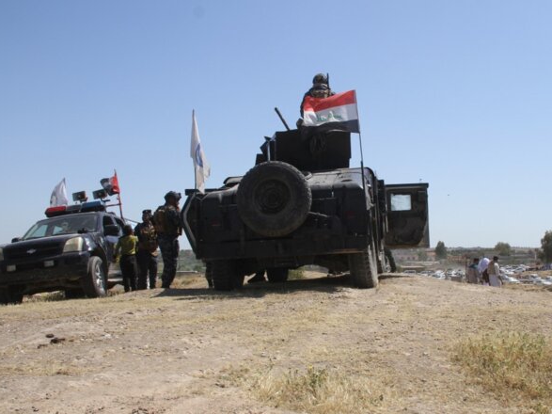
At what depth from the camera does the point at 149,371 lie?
4927 mm

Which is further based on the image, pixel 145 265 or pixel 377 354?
pixel 145 265

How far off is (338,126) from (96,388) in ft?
27.2

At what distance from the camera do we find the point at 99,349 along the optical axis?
5561 millimetres

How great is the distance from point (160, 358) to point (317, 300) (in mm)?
3456

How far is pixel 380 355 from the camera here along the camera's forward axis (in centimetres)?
552

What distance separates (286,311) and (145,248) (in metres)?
5.56

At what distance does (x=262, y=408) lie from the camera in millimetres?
4086

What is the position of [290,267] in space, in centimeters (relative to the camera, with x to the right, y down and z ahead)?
(24, 101, 1091)

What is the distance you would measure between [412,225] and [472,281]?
8.70m

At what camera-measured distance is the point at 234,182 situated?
37.8 feet

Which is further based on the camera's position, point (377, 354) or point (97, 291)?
point (97, 291)

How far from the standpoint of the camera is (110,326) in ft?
21.7

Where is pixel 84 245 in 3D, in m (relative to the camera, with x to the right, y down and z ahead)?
(-3.21, 0.64, 10.97)

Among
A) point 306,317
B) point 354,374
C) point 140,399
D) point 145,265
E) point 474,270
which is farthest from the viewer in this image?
point 474,270

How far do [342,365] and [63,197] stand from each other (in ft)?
46.2

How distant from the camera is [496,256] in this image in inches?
708

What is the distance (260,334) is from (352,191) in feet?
13.1

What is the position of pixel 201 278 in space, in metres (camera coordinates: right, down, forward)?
(-1.96, 1.87, 17.25)

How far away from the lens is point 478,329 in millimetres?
6626

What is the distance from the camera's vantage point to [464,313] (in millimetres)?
7610

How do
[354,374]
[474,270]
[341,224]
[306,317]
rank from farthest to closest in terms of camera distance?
[474,270]
[341,224]
[306,317]
[354,374]

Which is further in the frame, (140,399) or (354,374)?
(354,374)
